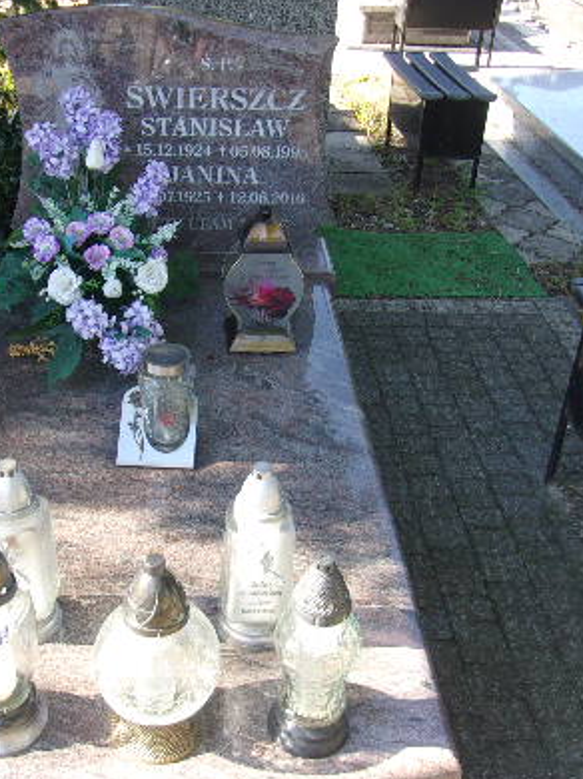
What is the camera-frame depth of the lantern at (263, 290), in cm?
223.2
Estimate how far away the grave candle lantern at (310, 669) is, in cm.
128.3
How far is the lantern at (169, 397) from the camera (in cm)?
188.6
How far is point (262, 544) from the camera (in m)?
1.39
